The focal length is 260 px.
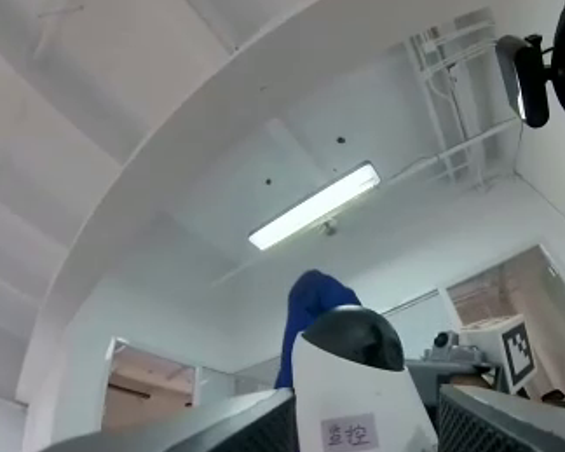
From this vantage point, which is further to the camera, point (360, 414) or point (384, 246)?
point (384, 246)

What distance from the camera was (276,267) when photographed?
349.5 centimetres

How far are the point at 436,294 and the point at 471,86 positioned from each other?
6.299 ft

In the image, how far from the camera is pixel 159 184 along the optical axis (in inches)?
40.03

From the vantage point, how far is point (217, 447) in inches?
2.08

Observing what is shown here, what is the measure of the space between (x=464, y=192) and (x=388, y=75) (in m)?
1.400

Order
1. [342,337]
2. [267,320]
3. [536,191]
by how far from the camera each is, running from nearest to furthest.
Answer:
[342,337] → [536,191] → [267,320]

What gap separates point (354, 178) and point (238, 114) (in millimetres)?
1234

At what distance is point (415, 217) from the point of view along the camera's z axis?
99.30 inches

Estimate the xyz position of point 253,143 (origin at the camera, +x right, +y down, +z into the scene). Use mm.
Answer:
(-279, -753, 2512)

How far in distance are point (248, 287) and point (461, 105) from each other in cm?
330.8

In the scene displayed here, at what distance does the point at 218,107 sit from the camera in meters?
0.831

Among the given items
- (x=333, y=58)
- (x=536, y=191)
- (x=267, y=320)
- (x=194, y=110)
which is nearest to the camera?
(x=333, y=58)

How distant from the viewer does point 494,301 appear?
1796 millimetres

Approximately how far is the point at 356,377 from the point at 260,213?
118.86 inches

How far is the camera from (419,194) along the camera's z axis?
267.0cm

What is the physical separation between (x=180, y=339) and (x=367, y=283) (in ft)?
6.674

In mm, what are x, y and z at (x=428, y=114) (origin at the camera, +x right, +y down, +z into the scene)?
(1279, -1101, 2146)

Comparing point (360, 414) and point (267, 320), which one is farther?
point (267, 320)

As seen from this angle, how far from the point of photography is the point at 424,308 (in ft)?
6.454

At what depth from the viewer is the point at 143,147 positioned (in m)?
0.915

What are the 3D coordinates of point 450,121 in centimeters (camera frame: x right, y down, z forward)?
(149.6, -105.6, 208.5)

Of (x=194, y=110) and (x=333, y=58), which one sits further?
(x=194, y=110)
